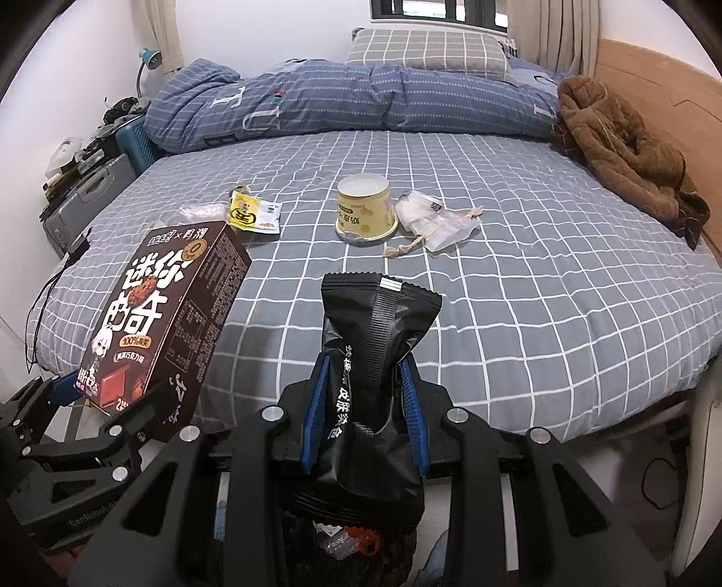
If the only one of the black snack wrapper and the yellow packet located at (253,213) left unmoved is the one nearest the lens, is the black snack wrapper left unmoved?
Answer: Yes.
If you set aside whichever of the black snack wrapper and the yellow packet located at (253,213) is farther from the camera, is the black snack wrapper what remains?
Answer: Yes.
If a robot used the yellow packet located at (253,213)'s position as its estimate of where the black snack wrapper is, which way would that estimate be off in the image, left or right?
Answer: Left.
To push the yellow packet located at (253,213) away from the black snack wrapper, should I put my hand on the right or left side of the yellow packet located at (253,213), as seen from the camera?
Answer: Right.
If a banner gradually covered the image from the top down, which of the yellow packet located at (253,213) or the black snack wrapper would be hidden first?
Answer: The yellow packet.
